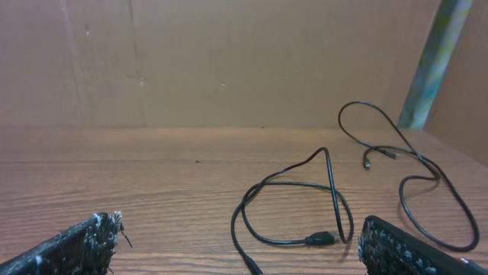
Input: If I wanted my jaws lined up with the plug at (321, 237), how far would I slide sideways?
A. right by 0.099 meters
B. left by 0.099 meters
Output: A
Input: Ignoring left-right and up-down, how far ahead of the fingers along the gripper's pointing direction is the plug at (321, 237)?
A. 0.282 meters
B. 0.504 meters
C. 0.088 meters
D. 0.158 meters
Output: D
